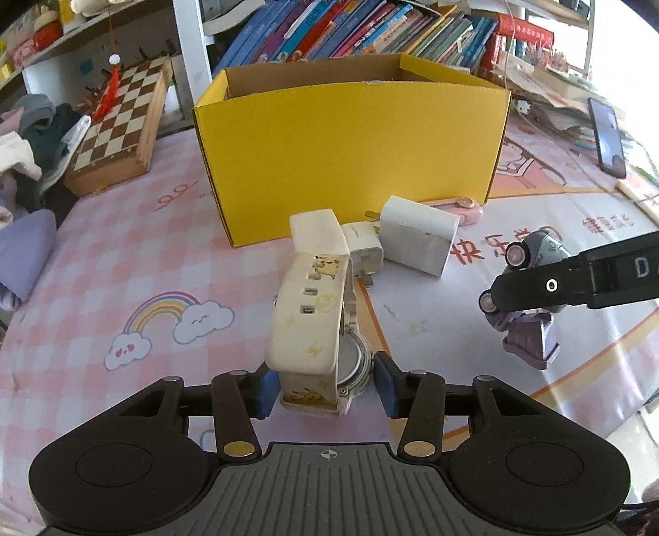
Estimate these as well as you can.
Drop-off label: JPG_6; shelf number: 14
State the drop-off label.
JPG_6
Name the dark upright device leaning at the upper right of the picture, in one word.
Phone
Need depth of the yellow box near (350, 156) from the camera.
8.0 inches
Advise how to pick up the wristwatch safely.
Grip the strap gently, avoiding the face.
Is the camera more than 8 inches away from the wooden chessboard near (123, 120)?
Yes
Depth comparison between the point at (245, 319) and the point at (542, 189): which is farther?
The point at (542, 189)
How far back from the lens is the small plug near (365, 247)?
7.7 inches
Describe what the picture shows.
A black gripper holds a pale-strapped watch over a pink checked table cover, with a yellow box, a chessboard, books and a phone behind it.
